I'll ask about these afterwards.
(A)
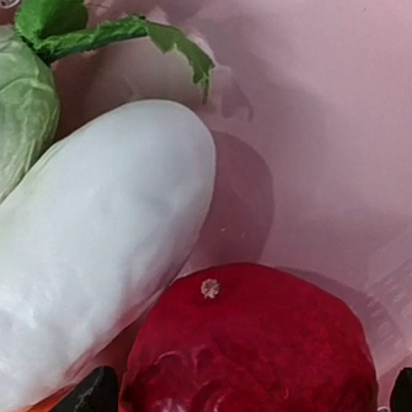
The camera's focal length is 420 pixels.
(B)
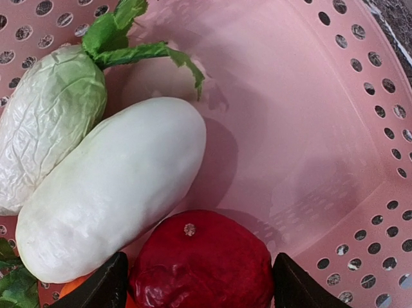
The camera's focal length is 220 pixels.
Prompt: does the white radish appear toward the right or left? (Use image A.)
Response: left

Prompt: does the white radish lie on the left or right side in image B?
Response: left

